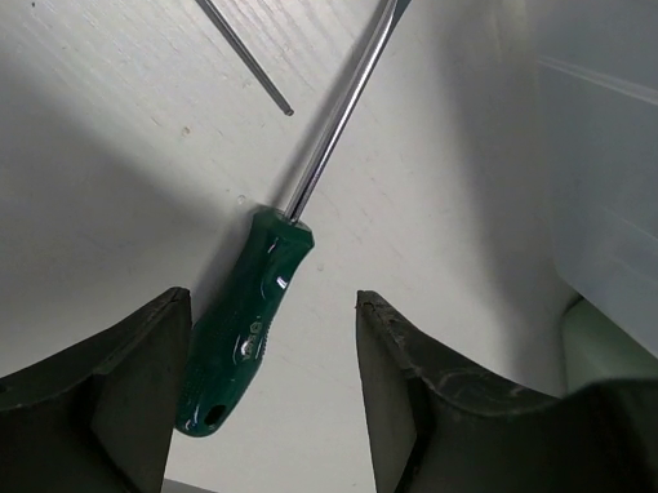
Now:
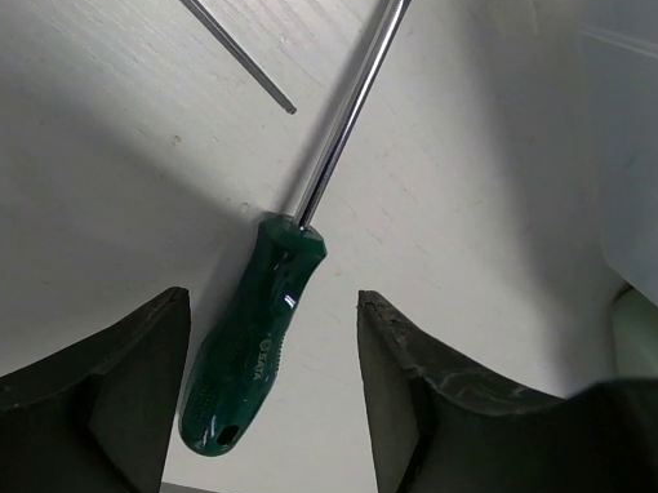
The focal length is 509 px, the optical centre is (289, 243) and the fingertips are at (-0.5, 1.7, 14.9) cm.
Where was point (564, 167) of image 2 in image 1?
[522, 183]
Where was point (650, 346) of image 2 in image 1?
[598, 355]
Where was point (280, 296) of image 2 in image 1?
[273, 278]
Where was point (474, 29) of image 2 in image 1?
[448, 53]
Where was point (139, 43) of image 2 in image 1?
[162, 41]
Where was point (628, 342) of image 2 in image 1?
[577, 351]
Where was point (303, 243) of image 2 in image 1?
[295, 232]
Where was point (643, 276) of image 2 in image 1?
[591, 287]
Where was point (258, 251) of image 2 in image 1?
[252, 240]
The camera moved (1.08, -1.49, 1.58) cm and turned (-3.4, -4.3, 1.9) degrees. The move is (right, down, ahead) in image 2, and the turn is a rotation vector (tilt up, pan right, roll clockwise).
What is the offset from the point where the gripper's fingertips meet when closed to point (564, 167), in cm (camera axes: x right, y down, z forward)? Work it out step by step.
In image 1: (522, 183)
Lens distortion: small
With the camera's turn undone = (522, 183) rotated by (3.4, 4.3, -1.9) degrees = (570, 140)
Disparity in y = 140 − 167 = -27 px
Pixels from centre = 140 − 243 = -103 px
Depth = (focal length × move down − pixels from centre × move ahead) ÷ disparity = (509 × (-1.49) − (-103) × 1.58) ÷ (-27) = (-758.41 − (-162.74)) ÷ (-27) = -595.67 ÷ (-27) = 22.1 cm
Right of the camera = (x − centre x) × depth ÷ focal length = (564 − 289) × 22.1 ÷ 509 = 11.9 cm
Down from the camera = (y − centre y) × depth ÷ focal length = (167 − 243) × 22.1 ÷ 509 = -3.3 cm
Offset = (right, down, depth) − fingertips = (11.9, -3.3, 22.1) − (-0.5, 1.7, 14.9) = (12.4, -5.0, 7.2) cm
Between the fingers? no
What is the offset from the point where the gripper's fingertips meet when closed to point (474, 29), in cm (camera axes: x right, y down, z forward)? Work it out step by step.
In image 1: (448, 53)
Lens distortion: small
With the camera's turn undone = (448, 53) rotated by (3.4, 4.3, -1.9) degrees = (488, 6)
Disparity in y = 6 − 29 = -23 px
Pixels from centre = 6 − 243 = -237 px
Depth = (focal length × move down − pixels from centre × move ahead) ÷ disparity = (509 × (-1.49) − (-237) × 1.58) ÷ (-23) = (-758.41 − (-374.46)) ÷ (-23) = -383.95 ÷ (-23) = 16.7 cm
Right of the camera = (x − centre x) × depth ÷ focal length = (474 − 289) × 16.7 ÷ 509 = 6.1 cm
Down from the camera = (y − centre y) × depth ÷ focal length = (29 − 243) × 16.7 ÷ 509 = -7.0 cm
Offset = (right, down, depth) − fingertips = (6.1, -7.0, 16.7) − (-0.5, 1.7, 14.9) = (6.6, -8.7, 1.8) cm
Between the fingers? no
